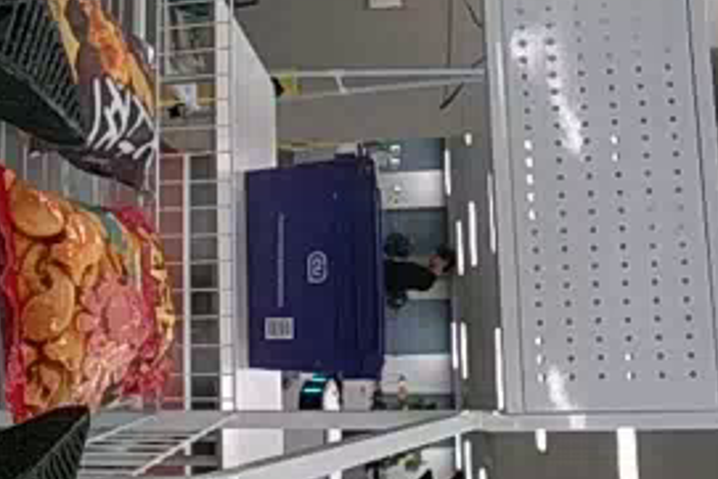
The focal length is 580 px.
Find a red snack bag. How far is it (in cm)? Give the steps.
Position in the image: (72, 297)
Edge pixels: (77, 202), (95, 408)
Size in the image = √((95 − 77)² + (408 − 202)²) = 207 px
Physical size ≈ 12.8 cm
Distance = focal length × physical size / size in the image = 580 × 12.8 / 207 = 35.9 cm
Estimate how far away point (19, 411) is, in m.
0.32
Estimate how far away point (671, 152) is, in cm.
51.0
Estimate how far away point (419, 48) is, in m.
2.23
